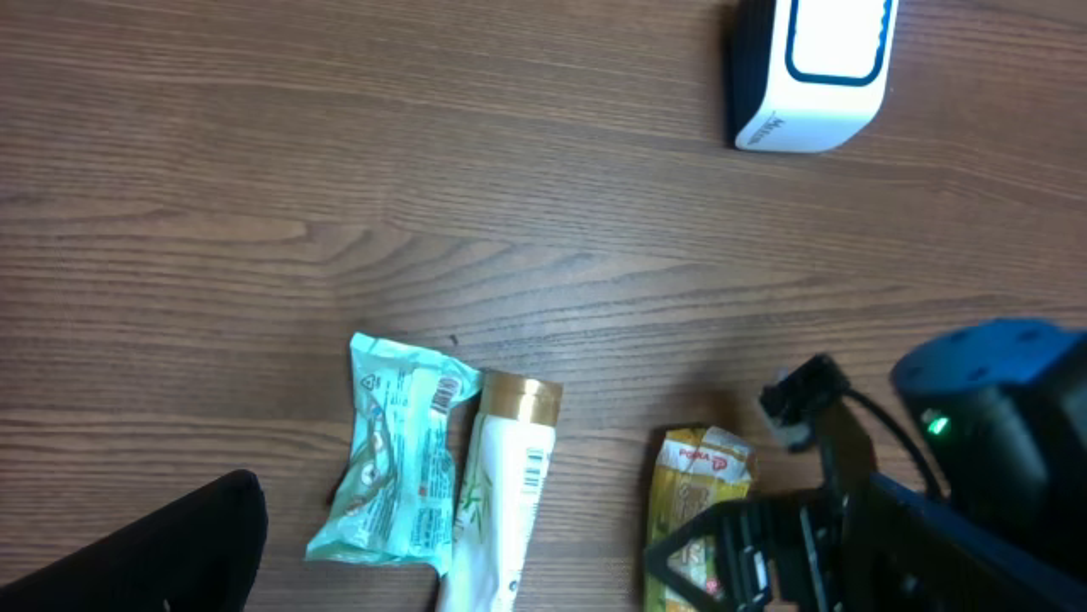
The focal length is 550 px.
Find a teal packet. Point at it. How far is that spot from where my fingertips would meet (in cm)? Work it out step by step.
Where the fingertips would meet: at (540, 503), depth ~ 9.5 cm
Teal packet: at (386, 527), depth ~ 30.4 cm
Ahead = object depth - fingertip depth = 30.4 - 9.5 = 20.9 cm
Right of the fingertips ~ -8.8 cm
Down from the fingertips ~ 8.8 cm
Distance = sqrt(ahead**2 + right**2 + down**2) = sqrt(20.9**2 + (-8.8)**2 + 8.8**2) = 24.3 cm
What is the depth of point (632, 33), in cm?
40.3
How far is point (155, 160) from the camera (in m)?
0.330
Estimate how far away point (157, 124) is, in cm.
33.2
